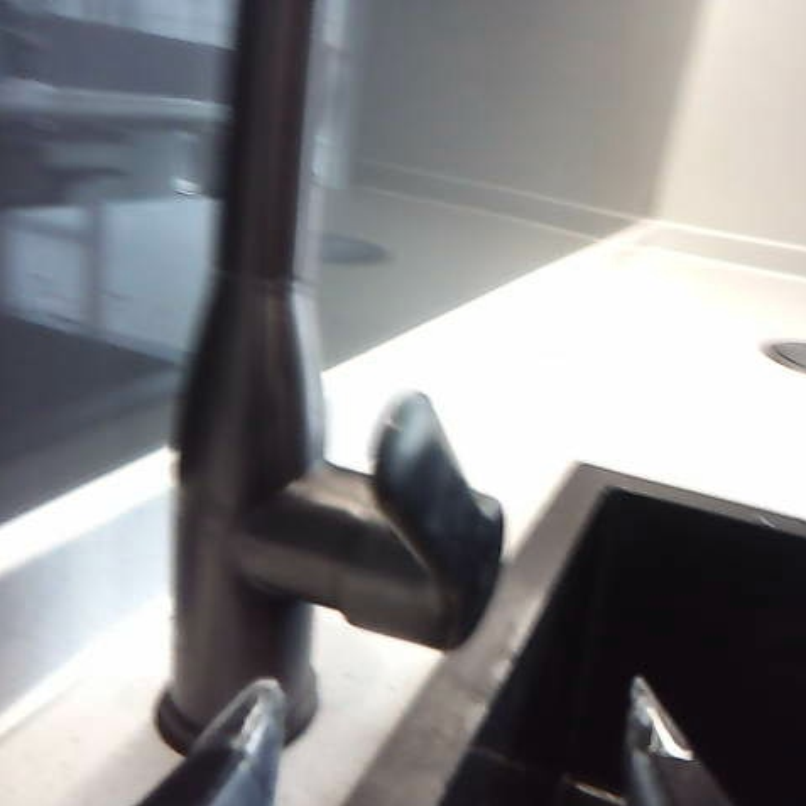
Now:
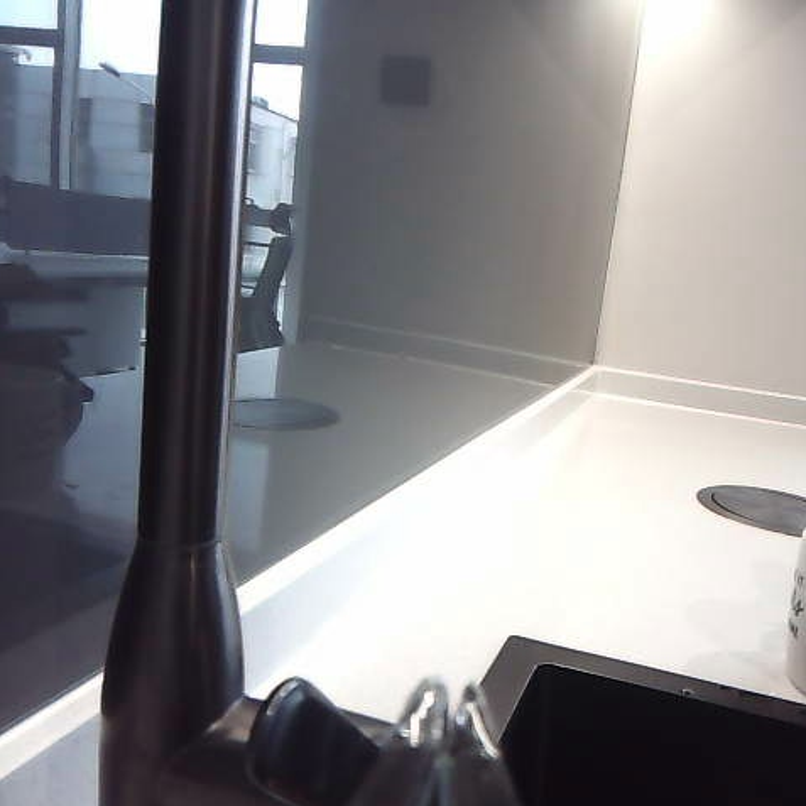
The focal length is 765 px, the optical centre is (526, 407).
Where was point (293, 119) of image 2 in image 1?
out of view
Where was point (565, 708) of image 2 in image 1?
[631, 533]
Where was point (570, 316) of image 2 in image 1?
[630, 156]
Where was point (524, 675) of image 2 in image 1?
[588, 497]
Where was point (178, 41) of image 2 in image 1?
out of view
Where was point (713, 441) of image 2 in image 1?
[774, 299]
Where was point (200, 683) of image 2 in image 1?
[282, 438]
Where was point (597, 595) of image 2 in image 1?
[661, 431]
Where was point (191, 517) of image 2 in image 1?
[270, 246]
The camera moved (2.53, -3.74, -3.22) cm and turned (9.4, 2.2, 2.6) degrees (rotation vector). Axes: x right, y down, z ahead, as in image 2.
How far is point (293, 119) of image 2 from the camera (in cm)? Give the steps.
Same point in image 1: out of view, so can't triangulate
Estimated depth ≈ 41.5 cm
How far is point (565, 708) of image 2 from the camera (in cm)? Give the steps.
Same point in image 1: (631, 533)
Lens distortion: small
With the camera's turn undone = (631, 533) rotated by (-9.4, -2.2, -2.6) degrees = (614, 661)
Disparity in x = 614 − 565 = 49 px
Pixels from centre = 614 − 526 = 88 px
Depth = (focal length × move right − pixels from centre × move ahead) ÷ disparity = (765 × 2.53 − 88 × (-3.22)) ÷ 49 = (1935.45 − (-283.36)) ÷ 49 = 2218.81 ÷ 49 = 45.3 cm
